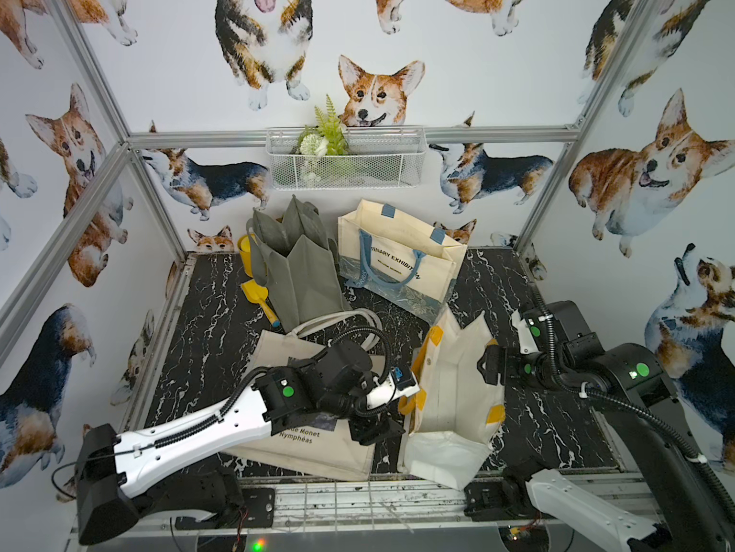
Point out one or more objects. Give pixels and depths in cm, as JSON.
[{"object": "white wire mesh basket", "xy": [376, 157], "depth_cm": 86.0}, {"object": "artificial green fern plant", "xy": [327, 138], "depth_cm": 83.4}]
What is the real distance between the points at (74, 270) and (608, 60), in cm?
128.2
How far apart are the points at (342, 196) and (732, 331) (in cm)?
90.3
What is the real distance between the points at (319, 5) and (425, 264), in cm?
61.9
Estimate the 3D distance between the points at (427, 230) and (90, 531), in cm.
88.5
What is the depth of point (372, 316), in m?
1.058
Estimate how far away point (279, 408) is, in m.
0.483
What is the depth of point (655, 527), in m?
0.477
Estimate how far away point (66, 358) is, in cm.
72.4
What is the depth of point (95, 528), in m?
0.402
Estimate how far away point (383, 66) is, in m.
0.843
